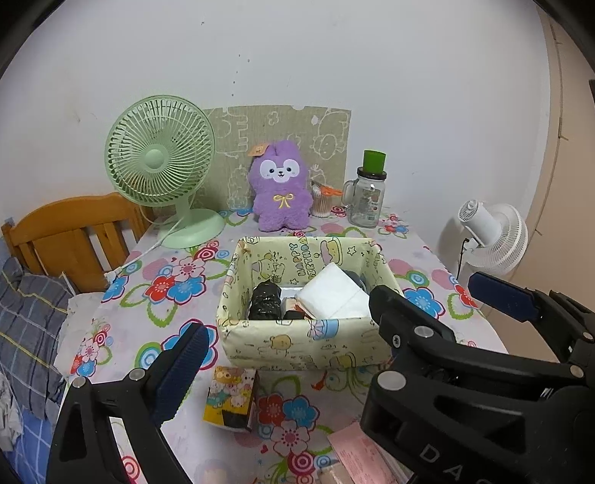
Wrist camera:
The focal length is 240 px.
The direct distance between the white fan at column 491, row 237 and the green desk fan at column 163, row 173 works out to thirty-six inches.
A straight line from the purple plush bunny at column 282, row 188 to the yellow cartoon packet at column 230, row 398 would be seventeen inches long.
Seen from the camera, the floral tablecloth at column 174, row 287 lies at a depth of fourteen inches.
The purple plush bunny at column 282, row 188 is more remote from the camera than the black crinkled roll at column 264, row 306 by eight inches.
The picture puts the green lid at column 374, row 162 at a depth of nineteen inches.
